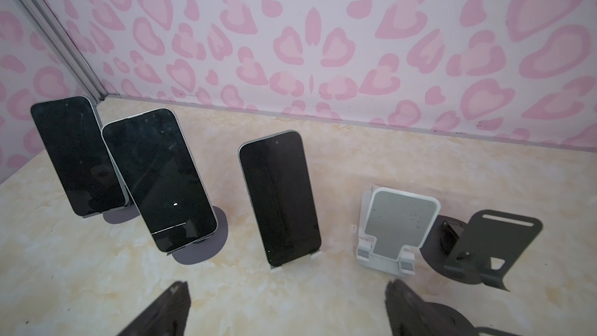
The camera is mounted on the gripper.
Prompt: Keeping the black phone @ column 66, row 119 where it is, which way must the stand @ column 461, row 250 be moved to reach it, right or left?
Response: left

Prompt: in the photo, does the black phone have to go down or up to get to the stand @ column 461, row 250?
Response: down

